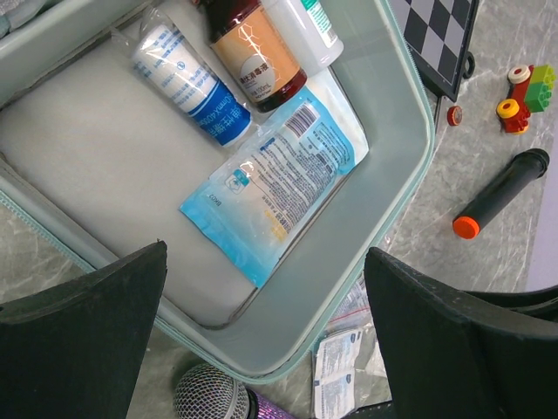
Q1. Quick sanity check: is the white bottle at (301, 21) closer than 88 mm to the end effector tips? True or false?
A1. false

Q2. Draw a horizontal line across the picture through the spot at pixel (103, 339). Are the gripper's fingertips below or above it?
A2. above

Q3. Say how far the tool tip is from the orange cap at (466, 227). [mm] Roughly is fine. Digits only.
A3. 413

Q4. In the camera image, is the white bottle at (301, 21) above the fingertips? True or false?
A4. true

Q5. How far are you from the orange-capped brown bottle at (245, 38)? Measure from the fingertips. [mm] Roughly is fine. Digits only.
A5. 149

